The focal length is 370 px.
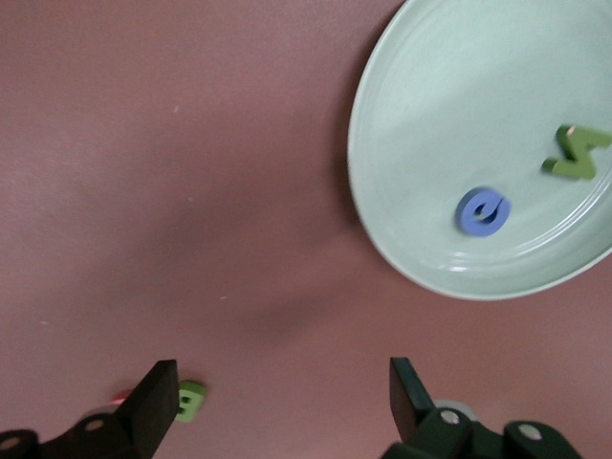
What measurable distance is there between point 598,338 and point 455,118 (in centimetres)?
22.1

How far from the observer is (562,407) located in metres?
0.316

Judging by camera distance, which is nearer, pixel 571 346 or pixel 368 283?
pixel 368 283

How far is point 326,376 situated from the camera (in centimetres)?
28.5

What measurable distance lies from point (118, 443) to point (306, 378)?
20.4 centimetres

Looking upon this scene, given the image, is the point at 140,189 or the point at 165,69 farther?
the point at 140,189

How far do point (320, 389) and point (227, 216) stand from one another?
158 mm

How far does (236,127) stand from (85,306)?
159mm

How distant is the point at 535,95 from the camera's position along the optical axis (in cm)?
21.4

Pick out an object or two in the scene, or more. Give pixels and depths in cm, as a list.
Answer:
- green zigzag letter [577,154]: 22.2 cm

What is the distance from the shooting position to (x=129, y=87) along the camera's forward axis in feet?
0.655

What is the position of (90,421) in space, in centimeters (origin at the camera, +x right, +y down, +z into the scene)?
(-6.2, 5.4, 10.4)

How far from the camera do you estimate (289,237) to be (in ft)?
0.785

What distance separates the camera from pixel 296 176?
224mm

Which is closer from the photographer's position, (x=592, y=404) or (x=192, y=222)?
(x=192, y=222)

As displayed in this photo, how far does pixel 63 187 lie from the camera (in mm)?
217

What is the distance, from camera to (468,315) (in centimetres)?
27.3

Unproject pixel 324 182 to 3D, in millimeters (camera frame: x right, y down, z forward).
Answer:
(10, -30, 227)
